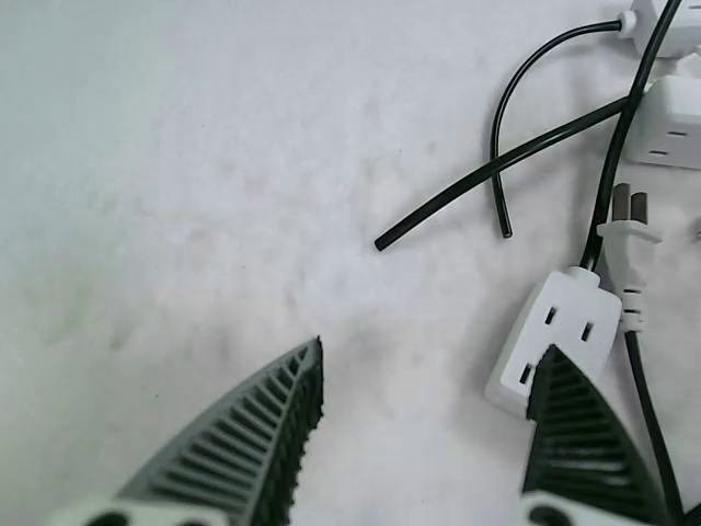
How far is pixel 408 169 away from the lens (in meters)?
0.181

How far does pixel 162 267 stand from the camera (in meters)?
0.178

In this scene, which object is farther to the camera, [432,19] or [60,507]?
[432,19]

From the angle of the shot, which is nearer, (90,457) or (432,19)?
(90,457)

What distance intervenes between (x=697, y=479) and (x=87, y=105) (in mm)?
249

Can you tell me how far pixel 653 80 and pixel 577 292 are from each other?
0.095 metres

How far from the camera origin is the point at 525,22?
0.624ft

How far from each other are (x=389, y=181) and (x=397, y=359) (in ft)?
0.209

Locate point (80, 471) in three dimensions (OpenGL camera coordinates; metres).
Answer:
(-0.083, -0.068, -0.160)

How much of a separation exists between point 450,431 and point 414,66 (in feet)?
0.434

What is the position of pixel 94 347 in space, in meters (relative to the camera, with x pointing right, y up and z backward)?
(-0.084, -0.031, -0.171)

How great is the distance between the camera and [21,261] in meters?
0.183

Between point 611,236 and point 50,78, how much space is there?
224 mm

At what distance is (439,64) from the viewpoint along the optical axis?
7.56 inches

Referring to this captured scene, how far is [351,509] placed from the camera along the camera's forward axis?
0.149m

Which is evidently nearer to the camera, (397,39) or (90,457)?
(90,457)

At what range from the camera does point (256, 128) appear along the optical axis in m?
0.192

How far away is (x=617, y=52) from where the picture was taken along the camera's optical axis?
0.191m

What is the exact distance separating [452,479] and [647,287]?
0.284 feet

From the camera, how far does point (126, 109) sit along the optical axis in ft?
0.658

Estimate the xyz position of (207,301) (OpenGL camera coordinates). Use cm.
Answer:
(-4.6, -1.5, -17.3)
